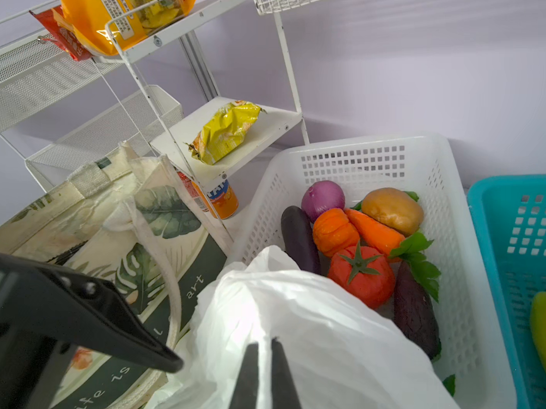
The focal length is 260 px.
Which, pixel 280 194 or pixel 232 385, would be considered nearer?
pixel 232 385

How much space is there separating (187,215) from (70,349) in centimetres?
16.5

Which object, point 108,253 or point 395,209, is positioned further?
point 395,209

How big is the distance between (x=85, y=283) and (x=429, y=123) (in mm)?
484

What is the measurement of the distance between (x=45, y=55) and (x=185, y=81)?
1.075 ft

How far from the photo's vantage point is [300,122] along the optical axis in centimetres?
45.0

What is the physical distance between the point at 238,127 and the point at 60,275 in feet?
0.95

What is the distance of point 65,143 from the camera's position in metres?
0.58

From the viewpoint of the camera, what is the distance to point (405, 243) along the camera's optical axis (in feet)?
0.96

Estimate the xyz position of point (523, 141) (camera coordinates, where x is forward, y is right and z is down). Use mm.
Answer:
(362, 332, -78)

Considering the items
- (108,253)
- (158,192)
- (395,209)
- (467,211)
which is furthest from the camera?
(395,209)

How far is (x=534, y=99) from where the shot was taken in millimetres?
332

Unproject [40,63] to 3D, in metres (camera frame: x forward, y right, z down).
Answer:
(0.418, -0.390, -0.220)

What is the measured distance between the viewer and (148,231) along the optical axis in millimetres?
236

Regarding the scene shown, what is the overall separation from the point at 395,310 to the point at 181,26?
379 mm

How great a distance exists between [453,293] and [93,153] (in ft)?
2.38

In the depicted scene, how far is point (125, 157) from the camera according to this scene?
0.33 m

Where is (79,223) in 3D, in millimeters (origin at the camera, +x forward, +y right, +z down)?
(345, -268, 25)

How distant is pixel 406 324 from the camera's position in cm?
27.7

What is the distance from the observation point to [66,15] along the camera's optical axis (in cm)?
24.8

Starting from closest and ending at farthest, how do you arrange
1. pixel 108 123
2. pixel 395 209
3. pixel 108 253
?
pixel 108 253
pixel 395 209
pixel 108 123

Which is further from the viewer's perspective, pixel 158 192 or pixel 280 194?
pixel 280 194

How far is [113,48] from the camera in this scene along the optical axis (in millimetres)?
269
